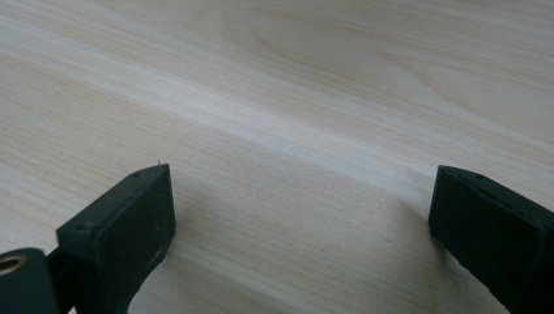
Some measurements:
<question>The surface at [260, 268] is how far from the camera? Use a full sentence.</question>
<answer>The camera is separated from the surface at [260, 268] by 0.093 m.</answer>
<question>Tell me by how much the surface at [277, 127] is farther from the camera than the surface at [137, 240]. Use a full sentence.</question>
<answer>Seen from the camera, the surface at [277, 127] lies further off than the surface at [137, 240] by about 0.054 m.</answer>
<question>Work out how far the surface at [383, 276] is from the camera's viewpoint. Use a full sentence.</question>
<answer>The photo places the surface at [383, 276] at a depth of 0.092 m.</answer>
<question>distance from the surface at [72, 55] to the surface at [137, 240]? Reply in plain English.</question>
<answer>Straight-line distance, the surface at [72, 55] to the surface at [137, 240]: 0.120 m.</answer>
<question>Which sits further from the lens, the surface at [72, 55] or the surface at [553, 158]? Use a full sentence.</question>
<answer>Of the surface at [553, 158] and the surface at [72, 55], the more remote from the camera is the surface at [72, 55].</answer>
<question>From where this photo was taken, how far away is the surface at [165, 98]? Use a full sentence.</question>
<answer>Seen from the camera, the surface at [165, 98] lies at a depth of 0.125 m.</answer>
